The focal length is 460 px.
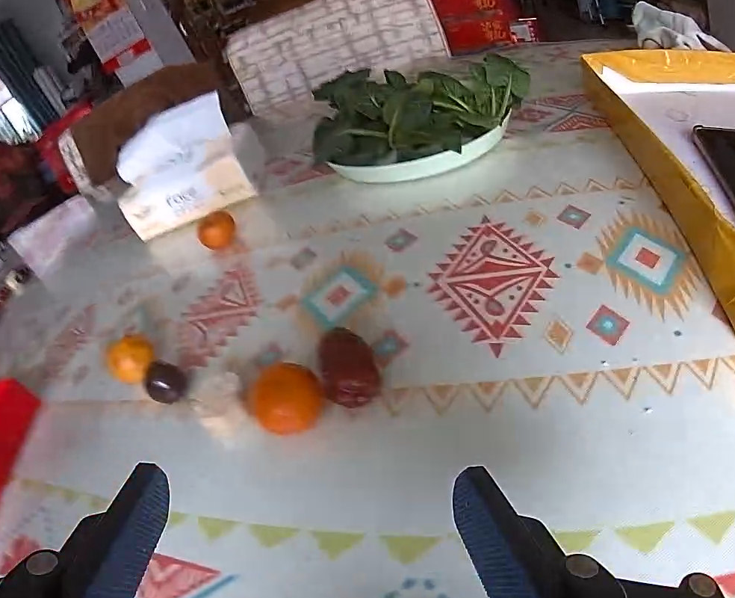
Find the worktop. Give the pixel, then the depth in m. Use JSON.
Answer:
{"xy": [578, 453], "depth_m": 0.163}

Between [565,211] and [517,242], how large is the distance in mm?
43

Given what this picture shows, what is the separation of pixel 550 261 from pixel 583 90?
260mm

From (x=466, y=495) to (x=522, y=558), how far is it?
28 millimetres

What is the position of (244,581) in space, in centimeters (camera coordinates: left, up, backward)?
(5.0, -11.9, -16.2)

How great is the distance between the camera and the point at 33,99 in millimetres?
4924

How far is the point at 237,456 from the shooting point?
214 millimetres

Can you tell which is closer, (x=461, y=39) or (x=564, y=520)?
(x=564, y=520)

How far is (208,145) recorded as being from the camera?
1.338 feet

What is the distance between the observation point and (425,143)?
0.323m

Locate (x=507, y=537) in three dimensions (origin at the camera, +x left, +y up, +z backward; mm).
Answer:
(-29, -45, -78)

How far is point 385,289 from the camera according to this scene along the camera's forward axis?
269 millimetres

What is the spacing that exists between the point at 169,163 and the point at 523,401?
1.263 ft

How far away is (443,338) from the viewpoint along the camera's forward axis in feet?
0.751

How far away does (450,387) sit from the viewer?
0.674 feet

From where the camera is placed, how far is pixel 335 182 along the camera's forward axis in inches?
15.32

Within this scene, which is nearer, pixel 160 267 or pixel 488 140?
pixel 488 140

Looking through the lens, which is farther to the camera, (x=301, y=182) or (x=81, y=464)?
(x=301, y=182)
